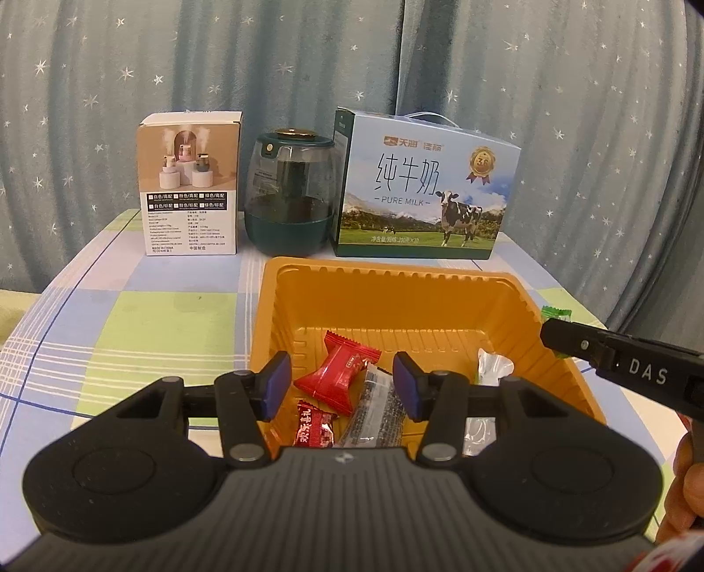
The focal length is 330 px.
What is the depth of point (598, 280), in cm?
91.2
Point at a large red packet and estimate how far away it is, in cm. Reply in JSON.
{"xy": [328, 384], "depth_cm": 24.5}
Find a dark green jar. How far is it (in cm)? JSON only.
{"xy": [289, 191], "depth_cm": 40.3}
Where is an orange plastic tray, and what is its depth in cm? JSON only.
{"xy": [438, 316], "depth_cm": 34.3}
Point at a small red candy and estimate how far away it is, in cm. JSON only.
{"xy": [313, 431], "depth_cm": 21.9}
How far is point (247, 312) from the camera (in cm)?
34.3
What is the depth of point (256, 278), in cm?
39.8
